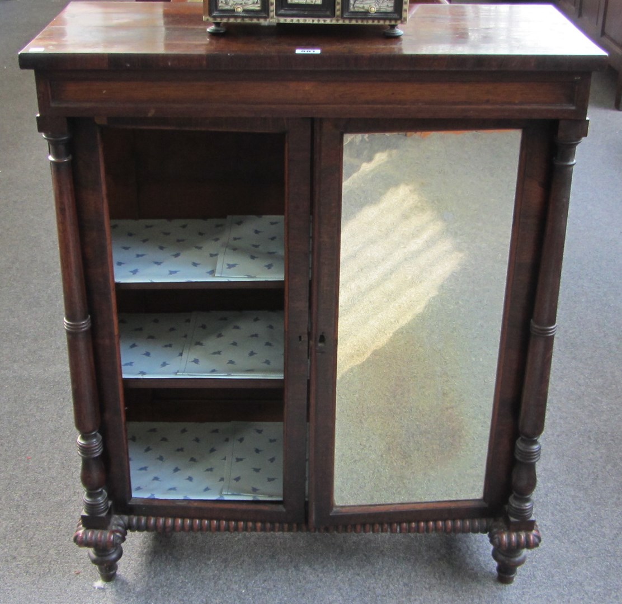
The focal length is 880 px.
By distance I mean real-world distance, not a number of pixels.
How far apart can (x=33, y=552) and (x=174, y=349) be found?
503mm

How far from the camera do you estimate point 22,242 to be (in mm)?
2824

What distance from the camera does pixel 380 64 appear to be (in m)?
1.24

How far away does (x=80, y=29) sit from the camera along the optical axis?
1366 millimetres

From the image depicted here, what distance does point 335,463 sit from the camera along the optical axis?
1583 mm

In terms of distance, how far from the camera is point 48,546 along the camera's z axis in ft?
5.67

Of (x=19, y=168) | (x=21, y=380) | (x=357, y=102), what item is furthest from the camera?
(x=19, y=168)

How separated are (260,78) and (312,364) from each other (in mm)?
490

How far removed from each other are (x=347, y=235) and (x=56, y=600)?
0.86 meters

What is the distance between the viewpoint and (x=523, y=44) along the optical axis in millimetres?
1299

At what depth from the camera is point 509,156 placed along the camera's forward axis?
1.35 m

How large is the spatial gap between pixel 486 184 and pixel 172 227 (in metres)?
0.59

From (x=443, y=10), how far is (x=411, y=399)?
683 mm

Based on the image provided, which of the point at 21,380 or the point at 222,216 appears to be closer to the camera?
the point at 222,216

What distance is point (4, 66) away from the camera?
4.46 meters

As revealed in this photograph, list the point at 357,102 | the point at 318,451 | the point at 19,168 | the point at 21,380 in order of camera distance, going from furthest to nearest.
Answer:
1. the point at 19,168
2. the point at 21,380
3. the point at 318,451
4. the point at 357,102

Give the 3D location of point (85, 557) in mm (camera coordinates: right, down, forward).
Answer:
(-437, 495, 1713)

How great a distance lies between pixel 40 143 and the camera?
354 cm

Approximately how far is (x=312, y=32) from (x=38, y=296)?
1.49 meters

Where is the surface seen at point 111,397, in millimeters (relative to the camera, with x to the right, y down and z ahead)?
(-342, 164, 1518)

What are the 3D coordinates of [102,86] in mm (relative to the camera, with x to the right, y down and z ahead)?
(-298, -307, 1260)

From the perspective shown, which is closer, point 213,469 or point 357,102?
point 357,102

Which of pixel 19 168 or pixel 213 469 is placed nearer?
pixel 213 469
